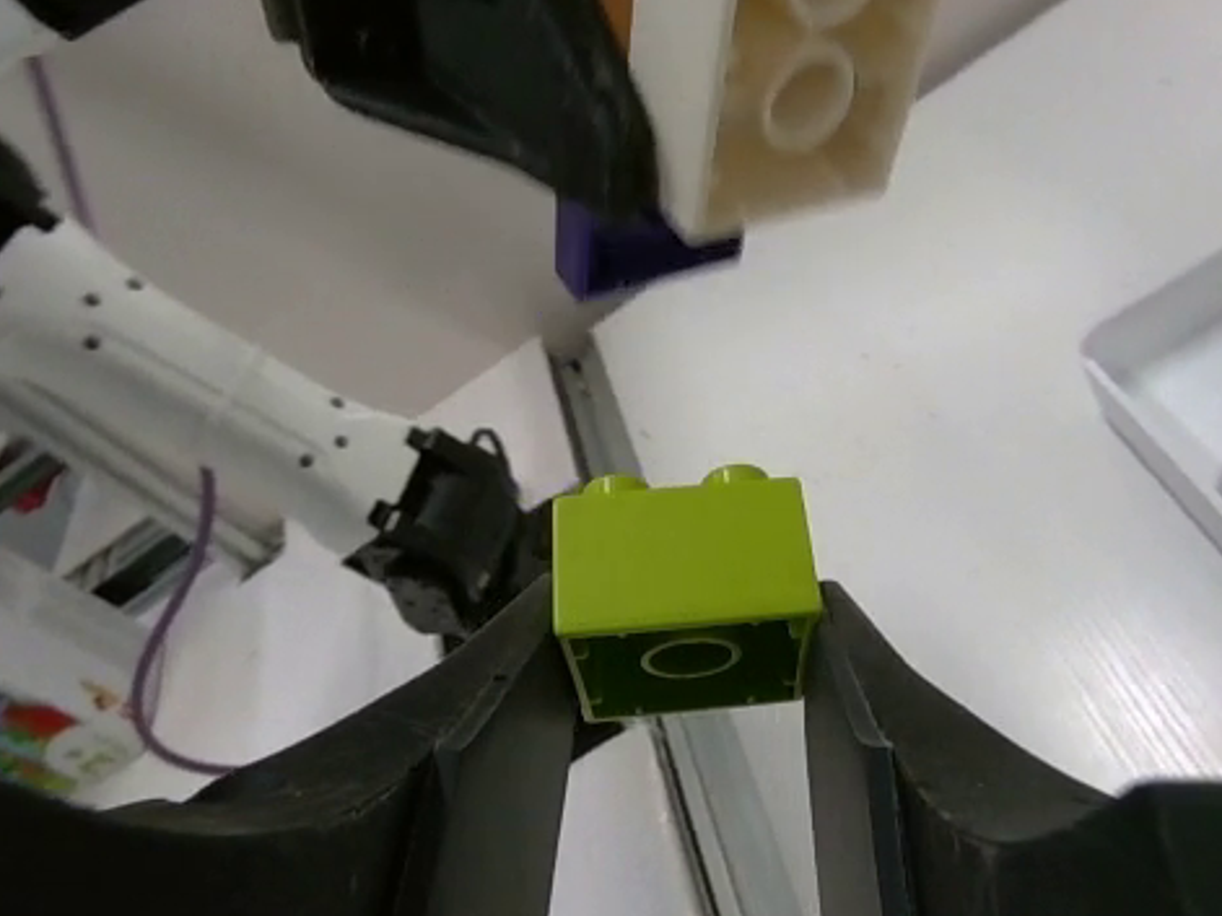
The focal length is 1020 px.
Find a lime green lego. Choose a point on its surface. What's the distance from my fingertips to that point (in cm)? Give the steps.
Where the fingertips would meet: pixel (690, 601), depth ≈ 14.9 cm
Lime green lego: pixel (688, 600), depth ≈ 13.5 cm
Forward = object depth − fingertip depth = 13.5 − 14.9 = -1.4 cm
Right of the fingertips ≈ 0.0 cm
Down from the fingertips ≈ -0.2 cm
Total distance = √(forward² + right² + down²) = √((-1.4)² + 0.0² + (-0.2)²) = 1.4 cm
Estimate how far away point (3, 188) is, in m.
0.424
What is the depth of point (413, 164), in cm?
71.8
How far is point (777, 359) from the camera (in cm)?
67.1
